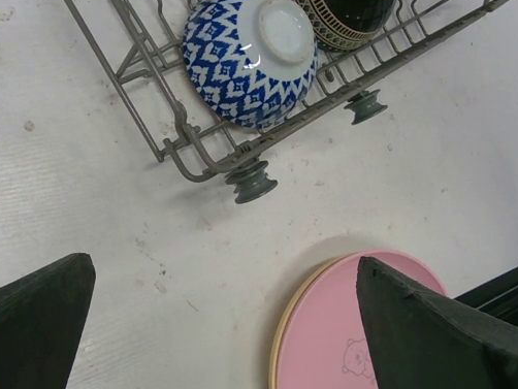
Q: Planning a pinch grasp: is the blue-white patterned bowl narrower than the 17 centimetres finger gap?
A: yes
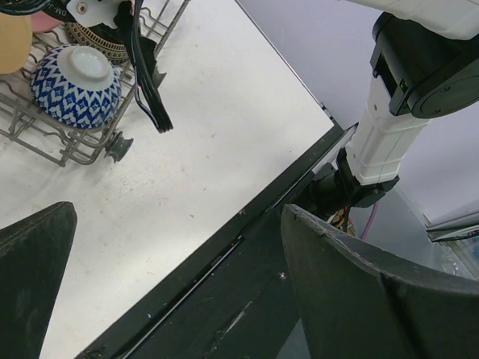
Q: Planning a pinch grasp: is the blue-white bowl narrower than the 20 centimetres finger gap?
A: yes
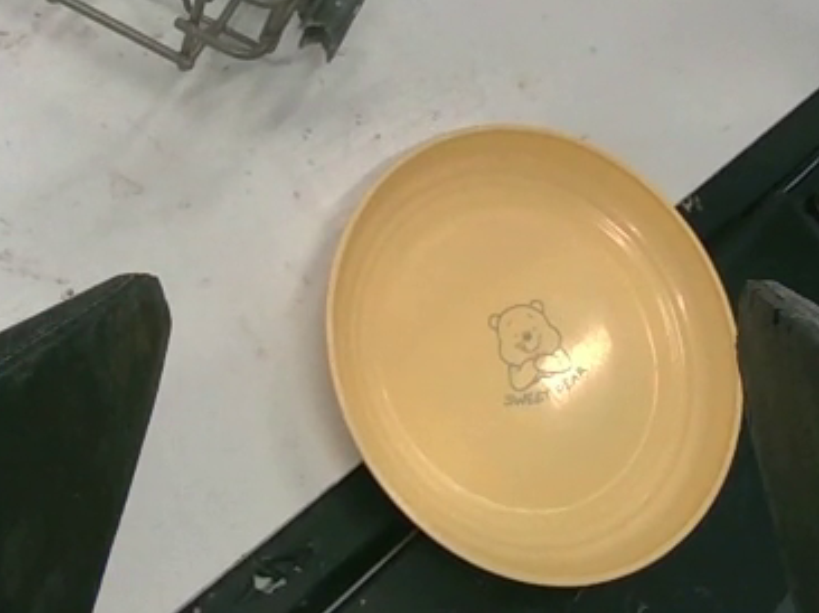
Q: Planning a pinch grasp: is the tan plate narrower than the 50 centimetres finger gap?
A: yes
